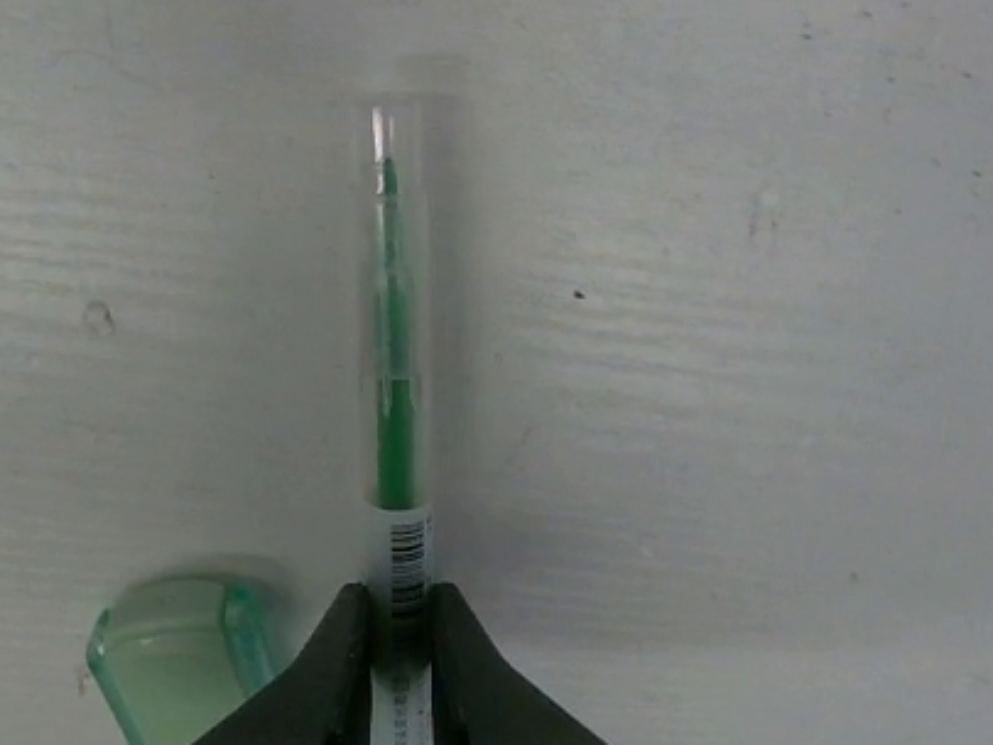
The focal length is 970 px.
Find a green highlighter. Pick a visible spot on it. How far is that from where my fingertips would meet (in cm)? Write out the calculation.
Where the fingertips would meet: pixel (402, 584), depth ≈ 14.9 cm
Green highlighter: pixel (182, 648), depth ≈ 14.7 cm
Forward = object depth - fingertip depth = 14.7 - 14.9 = -0.2 cm
Right of the fingertips ≈ -3.3 cm
Down from the fingertips ≈ 0.9 cm
Total distance = √(forward² + right² + down²) = √((-0.2)² + (-3.3)² + 0.9²) = 3.4 cm
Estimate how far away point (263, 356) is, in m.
0.134
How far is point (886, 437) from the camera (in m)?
0.141
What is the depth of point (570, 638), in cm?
15.9
